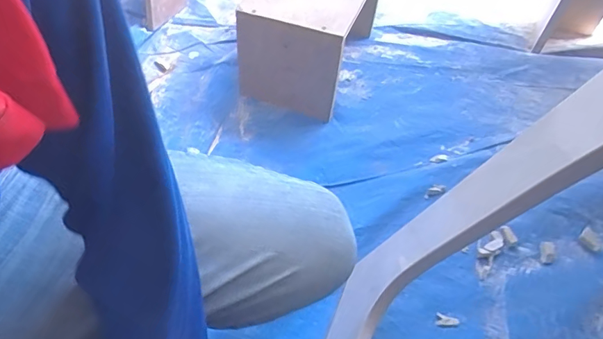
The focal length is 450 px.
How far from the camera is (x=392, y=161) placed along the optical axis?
855 mm

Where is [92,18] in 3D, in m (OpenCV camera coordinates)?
(-0.106, -0.077, 0.215)

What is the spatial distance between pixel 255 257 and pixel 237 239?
0.077 ft

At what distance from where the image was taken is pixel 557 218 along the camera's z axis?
82.5 cm

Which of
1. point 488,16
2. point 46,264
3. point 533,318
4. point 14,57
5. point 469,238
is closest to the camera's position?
point 14,57

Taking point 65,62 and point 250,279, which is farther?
point 250,279

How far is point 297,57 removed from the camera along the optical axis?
2.625ft

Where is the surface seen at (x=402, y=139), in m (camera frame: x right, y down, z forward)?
(0.188, -0.059, 0.889)

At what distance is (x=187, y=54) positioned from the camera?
3.210 feet

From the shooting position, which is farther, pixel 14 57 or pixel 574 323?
pixel 574 323

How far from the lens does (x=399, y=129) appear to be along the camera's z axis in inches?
35.79

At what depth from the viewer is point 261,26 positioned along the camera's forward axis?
77.9cm

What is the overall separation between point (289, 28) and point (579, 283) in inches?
23.67

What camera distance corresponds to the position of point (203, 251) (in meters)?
0.409

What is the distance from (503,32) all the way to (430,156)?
47.7 cm

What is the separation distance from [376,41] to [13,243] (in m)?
0.898

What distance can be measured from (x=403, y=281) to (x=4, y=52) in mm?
435

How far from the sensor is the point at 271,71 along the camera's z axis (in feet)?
2.815

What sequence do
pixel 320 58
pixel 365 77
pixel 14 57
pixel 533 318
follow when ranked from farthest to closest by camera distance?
pixel 365 77 → pixel 320 58 → pixel 533 318 → pixel 14 57

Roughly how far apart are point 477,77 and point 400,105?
0.708 feet

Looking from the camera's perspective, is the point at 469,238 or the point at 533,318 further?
the point at 533,318

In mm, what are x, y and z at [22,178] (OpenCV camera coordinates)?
(-275, 9, 417)

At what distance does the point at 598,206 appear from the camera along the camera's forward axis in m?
0.844
